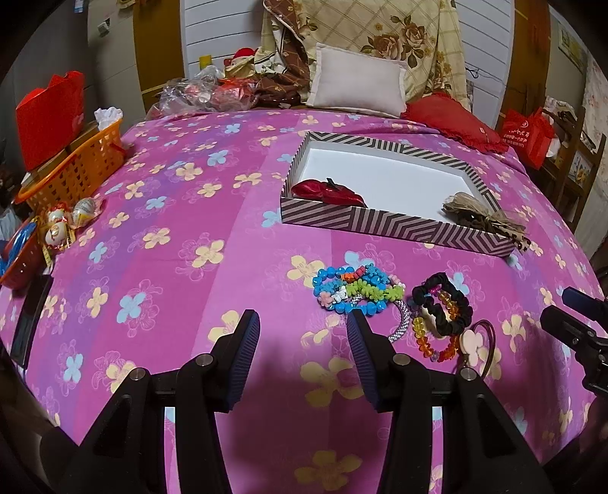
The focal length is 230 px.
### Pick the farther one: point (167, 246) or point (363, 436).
point (167, 246)

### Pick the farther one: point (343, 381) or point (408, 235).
point (408, 235)

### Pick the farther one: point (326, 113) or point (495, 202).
point (326, 113)

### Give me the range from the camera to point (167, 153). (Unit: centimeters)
43.3

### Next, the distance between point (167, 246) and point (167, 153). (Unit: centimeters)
32.7

